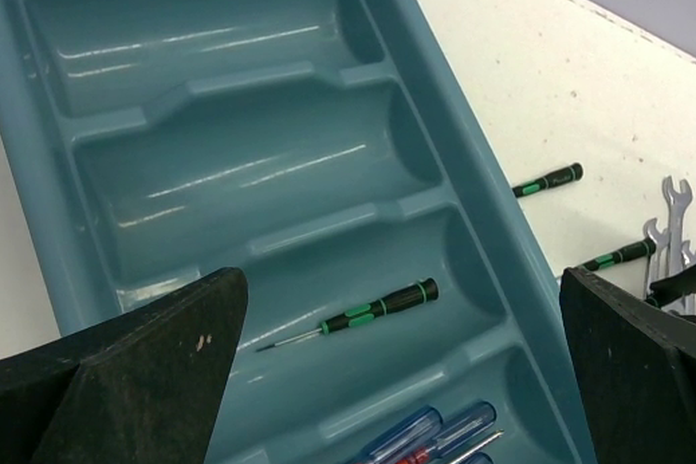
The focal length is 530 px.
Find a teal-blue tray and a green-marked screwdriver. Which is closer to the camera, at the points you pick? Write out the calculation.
Teal-blue tray: at (225, 89), depth ≈ 36.4 cm
Green-marked screwdriver: at (423, 293), depth ≈ 42.5 cm
Comparison: 36.4 < 42.5
Closer to the camera: teal-blue tray
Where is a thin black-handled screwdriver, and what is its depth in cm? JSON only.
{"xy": [569, 173], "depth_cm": 53.4}
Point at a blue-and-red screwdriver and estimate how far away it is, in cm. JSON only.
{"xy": [464, 427], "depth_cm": 40.1}
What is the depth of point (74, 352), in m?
0.09
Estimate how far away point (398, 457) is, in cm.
37.2
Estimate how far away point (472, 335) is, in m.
0.41
